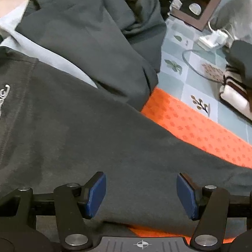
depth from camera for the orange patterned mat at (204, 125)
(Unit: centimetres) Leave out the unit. 46.0
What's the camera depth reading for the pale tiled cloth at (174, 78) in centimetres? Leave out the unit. 54.3
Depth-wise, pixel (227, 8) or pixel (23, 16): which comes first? pixel (23, 16)
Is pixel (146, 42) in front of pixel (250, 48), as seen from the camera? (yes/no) Yes
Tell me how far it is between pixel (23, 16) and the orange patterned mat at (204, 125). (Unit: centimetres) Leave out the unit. 43.5
